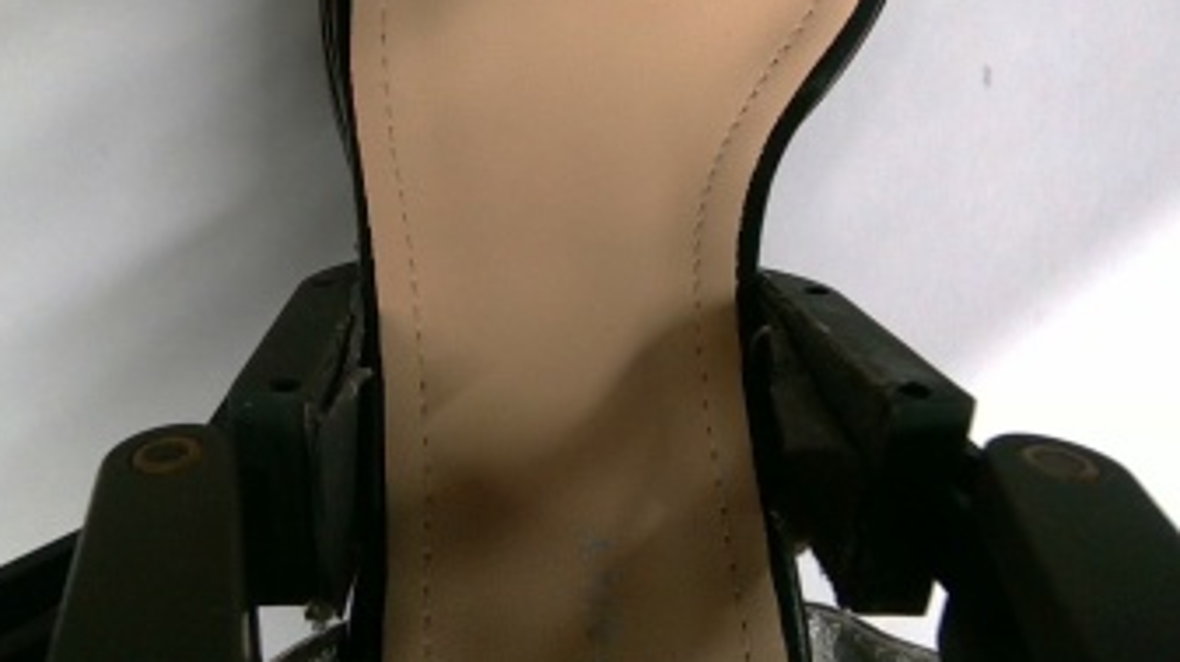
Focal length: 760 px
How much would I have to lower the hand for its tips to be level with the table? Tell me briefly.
The drop is 39 mm.

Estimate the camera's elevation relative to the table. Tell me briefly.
It's 150 mm up.

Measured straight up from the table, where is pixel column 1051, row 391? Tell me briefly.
Its height is 0 mm.

